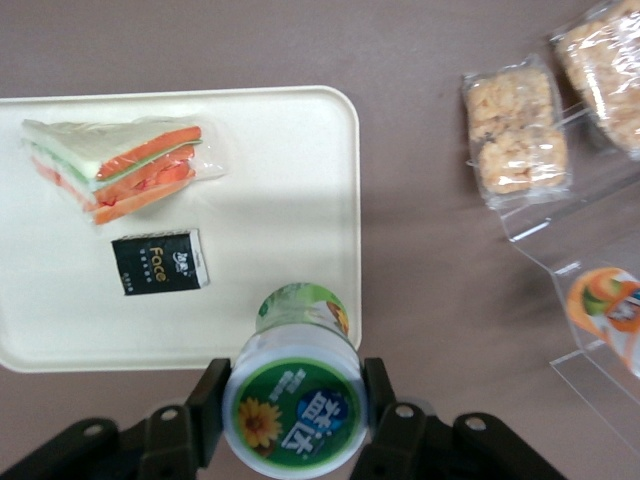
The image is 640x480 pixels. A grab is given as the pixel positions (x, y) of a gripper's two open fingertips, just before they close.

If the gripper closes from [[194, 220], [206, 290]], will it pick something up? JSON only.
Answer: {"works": true}

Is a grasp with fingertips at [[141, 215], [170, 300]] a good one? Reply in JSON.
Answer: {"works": false, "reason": "blocked"}

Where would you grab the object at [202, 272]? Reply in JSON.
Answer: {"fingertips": [[161, 295], [189, 218]]}

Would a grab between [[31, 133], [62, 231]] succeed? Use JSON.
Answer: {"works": false, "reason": "slips"}

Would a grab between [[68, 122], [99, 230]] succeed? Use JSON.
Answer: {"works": true}

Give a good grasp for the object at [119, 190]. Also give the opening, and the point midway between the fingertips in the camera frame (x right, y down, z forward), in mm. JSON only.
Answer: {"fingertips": [[85, 124], [106, 232]], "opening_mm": 81, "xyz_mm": [-170, -45, 286]}

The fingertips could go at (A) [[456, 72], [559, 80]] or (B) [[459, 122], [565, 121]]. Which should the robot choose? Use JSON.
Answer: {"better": "B", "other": "slips"}

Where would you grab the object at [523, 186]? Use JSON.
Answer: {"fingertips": [[463, 160], [565, 130]]}

